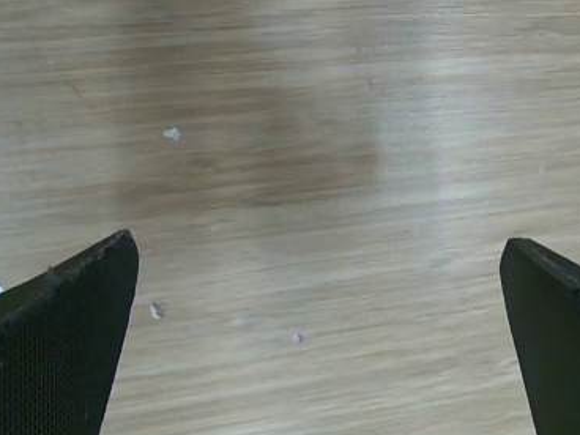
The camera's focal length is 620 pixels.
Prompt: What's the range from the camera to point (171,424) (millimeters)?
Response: 206 millimeters or so.

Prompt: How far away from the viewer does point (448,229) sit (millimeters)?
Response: Depth: 199 millimeters.

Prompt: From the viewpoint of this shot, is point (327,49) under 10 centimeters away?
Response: No.

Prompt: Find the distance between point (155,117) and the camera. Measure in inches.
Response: I'd say 6.8 inches.

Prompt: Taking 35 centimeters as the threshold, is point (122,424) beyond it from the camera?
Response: No.

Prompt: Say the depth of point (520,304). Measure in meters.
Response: 0.137 meters, roughly.

